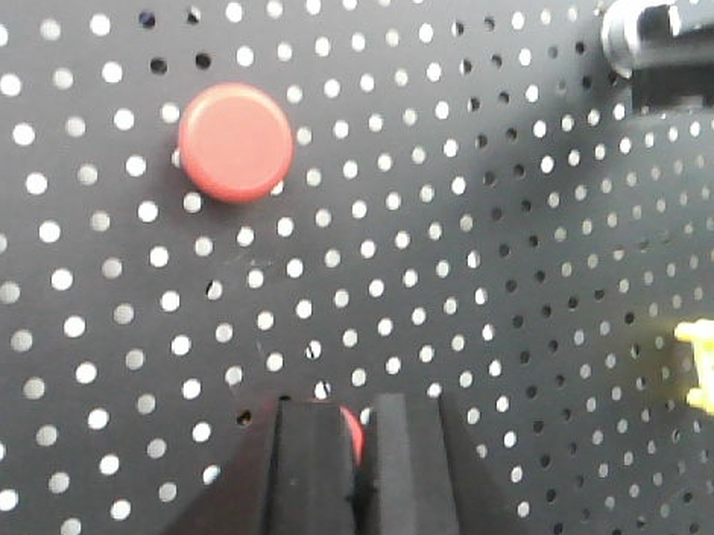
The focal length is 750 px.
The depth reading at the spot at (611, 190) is 35.8 cm.
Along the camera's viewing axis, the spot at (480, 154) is 32.4 cm out.
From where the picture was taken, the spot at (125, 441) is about 25.9 cm away.
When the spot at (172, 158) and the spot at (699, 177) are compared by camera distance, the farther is the spot at (699, 177).
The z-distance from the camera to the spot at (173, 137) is 26.7 cm.
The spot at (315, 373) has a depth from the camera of 29.0 cm.
